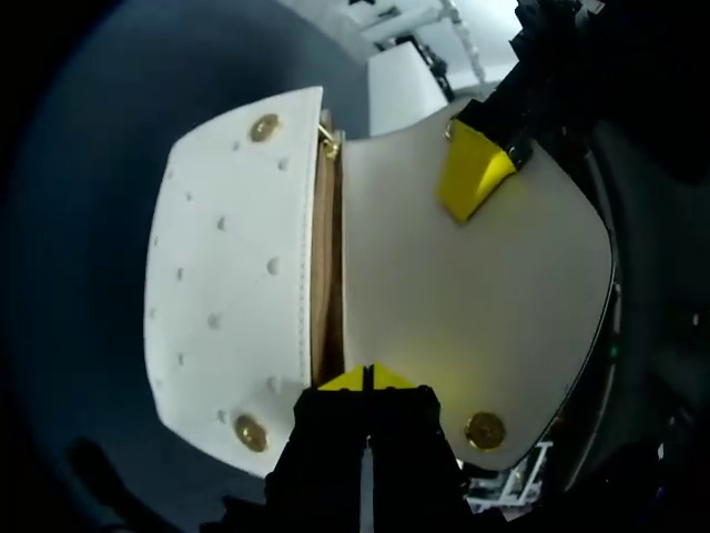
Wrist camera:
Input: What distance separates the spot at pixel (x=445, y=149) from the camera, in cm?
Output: Around 10.9 cm.
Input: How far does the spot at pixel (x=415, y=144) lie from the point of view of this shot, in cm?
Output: Around 12.1 cm.
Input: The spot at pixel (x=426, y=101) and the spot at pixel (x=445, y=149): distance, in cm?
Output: Around 39.3 cm.
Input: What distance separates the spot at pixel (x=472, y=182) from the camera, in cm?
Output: Around 8.7 cm.
